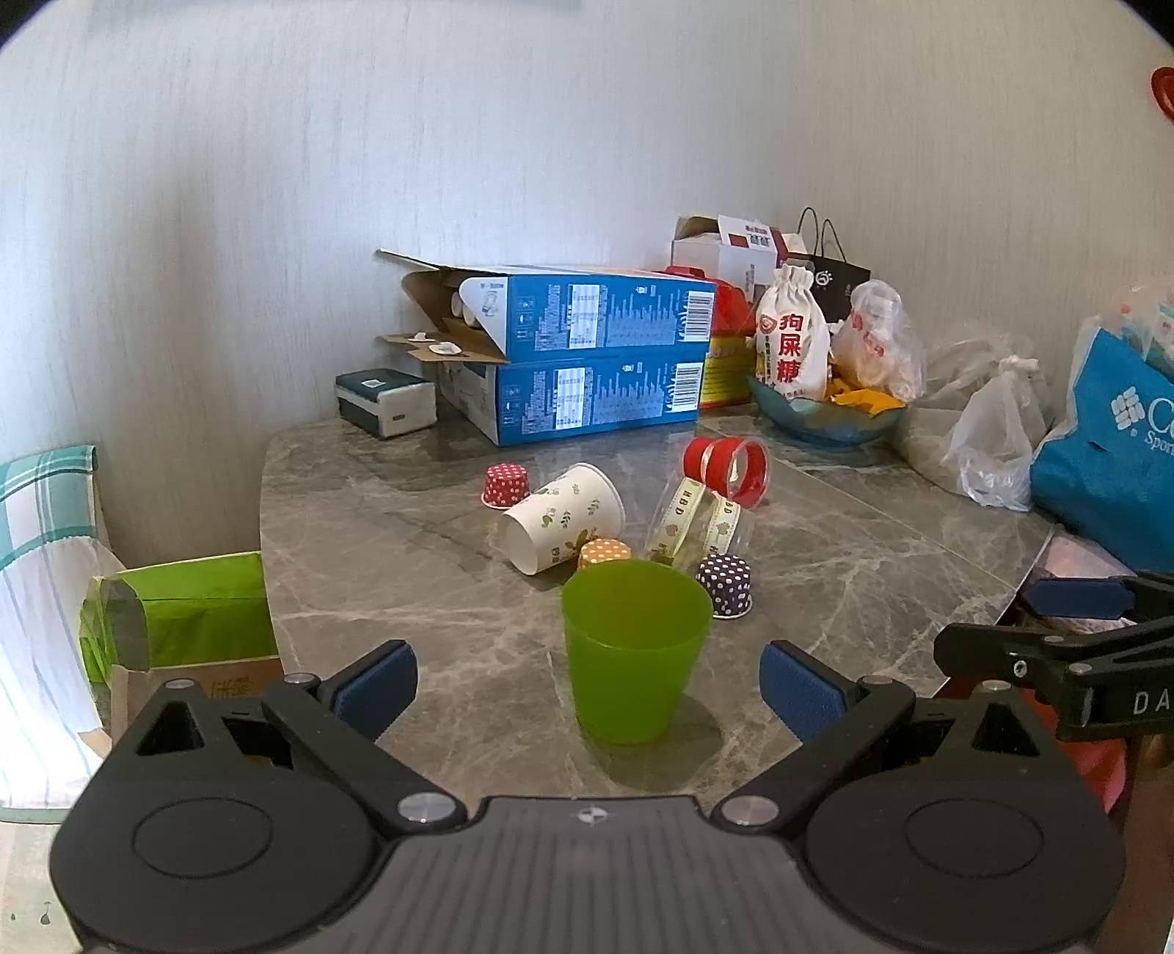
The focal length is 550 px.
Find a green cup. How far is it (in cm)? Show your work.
Position in the image: (633, 617)
Edge pixels: (631, 559), (651, 741)
Size in the image = √((651 - 631)² + (741 - 559)²) = 183 px
Physical size ≈ 9.9 cm
Distance = focal length × physical size / size in the image = 550 × 9.9 / 183 = 29.8 cm
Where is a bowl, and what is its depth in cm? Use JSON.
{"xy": [817, 422], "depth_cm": 67.2}
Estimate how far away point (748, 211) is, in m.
0.984
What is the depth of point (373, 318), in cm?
71.2
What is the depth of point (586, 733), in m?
0.286
